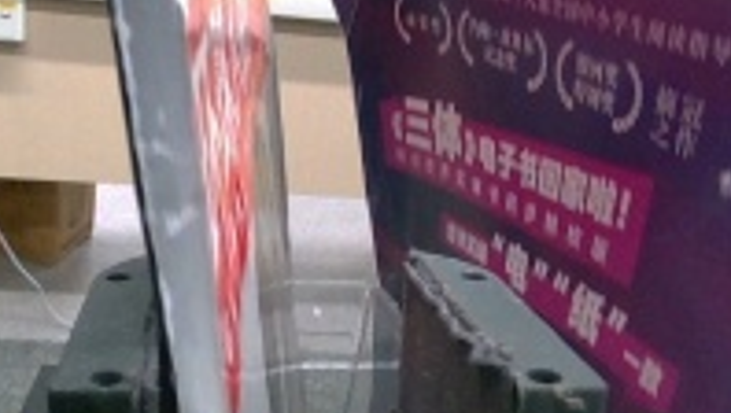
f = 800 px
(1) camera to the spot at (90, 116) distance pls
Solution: ~142.9 cm.
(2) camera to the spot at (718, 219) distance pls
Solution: ~14.6 cm.
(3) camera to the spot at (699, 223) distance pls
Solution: ~15.0 cm.
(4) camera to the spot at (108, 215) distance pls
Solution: ~212.3 cm.
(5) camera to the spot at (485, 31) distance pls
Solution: ~21.5 cm.
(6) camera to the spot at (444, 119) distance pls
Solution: ~24.5 cm.
